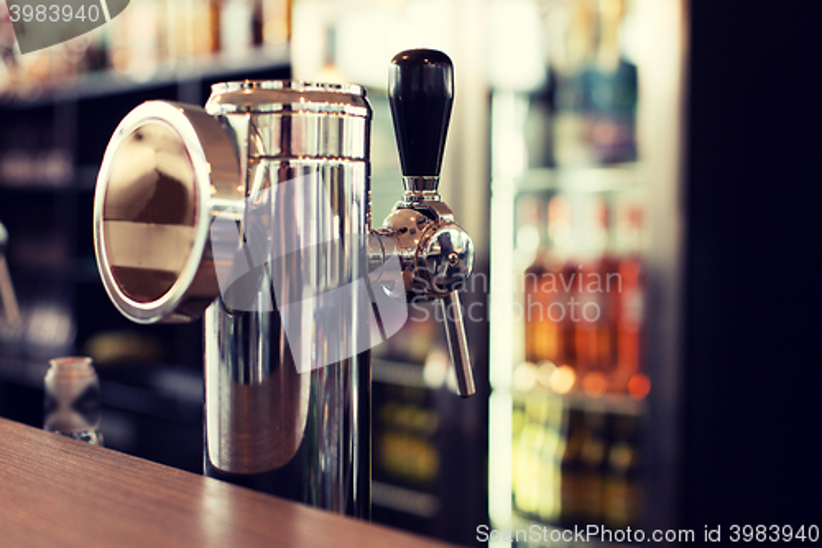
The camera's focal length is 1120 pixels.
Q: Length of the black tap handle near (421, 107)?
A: 9.7 cm
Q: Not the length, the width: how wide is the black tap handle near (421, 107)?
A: 4.5 cm
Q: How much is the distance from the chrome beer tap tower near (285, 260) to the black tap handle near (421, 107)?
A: 20.0 cm
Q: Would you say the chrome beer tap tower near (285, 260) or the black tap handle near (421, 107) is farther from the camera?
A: the black tap handle
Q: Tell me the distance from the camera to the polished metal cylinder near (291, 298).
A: 73.6 cm
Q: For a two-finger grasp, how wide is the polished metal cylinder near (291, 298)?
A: 9.9 cm
